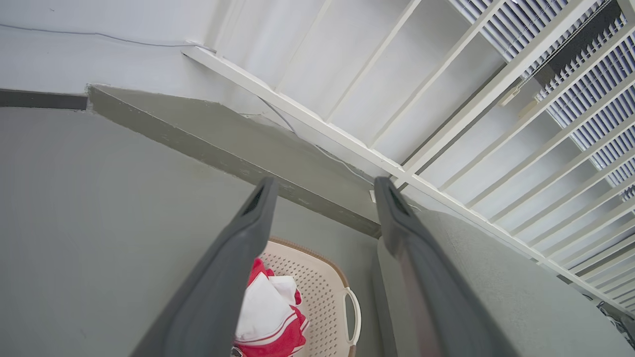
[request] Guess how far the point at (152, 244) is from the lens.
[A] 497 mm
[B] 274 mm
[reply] A
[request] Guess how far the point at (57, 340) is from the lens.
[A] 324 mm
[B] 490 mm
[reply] A
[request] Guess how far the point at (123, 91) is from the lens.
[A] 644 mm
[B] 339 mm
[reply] A
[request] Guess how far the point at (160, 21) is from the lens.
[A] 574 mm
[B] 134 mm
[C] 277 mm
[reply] A
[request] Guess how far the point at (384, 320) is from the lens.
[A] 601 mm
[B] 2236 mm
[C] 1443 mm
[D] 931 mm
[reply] A
